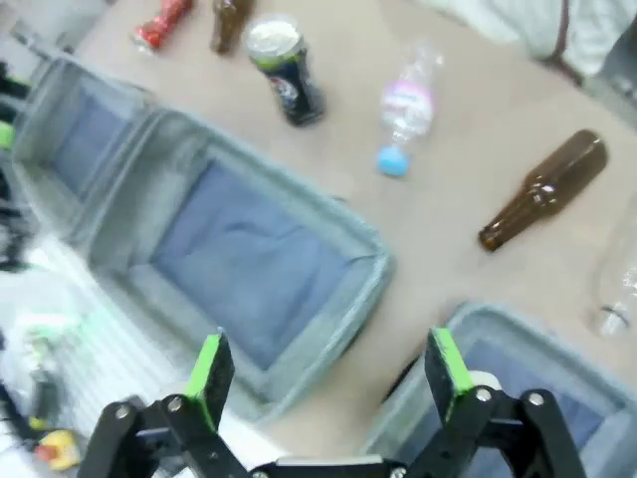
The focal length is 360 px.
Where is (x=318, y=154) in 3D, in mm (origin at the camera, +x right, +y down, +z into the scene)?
(-2, -109, 416)

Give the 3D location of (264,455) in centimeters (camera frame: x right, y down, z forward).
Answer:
(-8.8, 33.2, 50.7)

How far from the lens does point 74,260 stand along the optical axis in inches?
25.35

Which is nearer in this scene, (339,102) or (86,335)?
(339,102)

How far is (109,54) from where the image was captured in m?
0.547

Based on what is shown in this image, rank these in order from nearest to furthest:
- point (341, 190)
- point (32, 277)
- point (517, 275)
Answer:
point (517, 275)
point (341, 190)
point (32, 277)

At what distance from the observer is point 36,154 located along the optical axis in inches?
19.70

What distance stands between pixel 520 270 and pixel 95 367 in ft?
2.421

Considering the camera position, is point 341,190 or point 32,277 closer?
point 341,190

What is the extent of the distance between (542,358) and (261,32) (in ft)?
1.434

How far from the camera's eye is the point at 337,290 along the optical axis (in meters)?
0.370

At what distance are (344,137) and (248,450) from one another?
1.610 ft

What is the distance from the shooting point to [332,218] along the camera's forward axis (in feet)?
1.108

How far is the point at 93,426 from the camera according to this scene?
1.881 ft

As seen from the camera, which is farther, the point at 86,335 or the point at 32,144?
the point at 86,335

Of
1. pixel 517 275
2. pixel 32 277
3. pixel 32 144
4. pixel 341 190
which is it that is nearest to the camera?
pixel 517 275

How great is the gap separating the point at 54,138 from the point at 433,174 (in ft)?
2.093

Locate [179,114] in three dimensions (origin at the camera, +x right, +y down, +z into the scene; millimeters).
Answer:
(-146, -139, 341)

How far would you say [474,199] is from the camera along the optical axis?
0.370 m

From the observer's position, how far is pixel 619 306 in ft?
1.016

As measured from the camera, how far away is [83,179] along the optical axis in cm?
49.6

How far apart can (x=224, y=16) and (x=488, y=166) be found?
0.418 metres

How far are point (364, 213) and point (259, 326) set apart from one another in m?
0.170
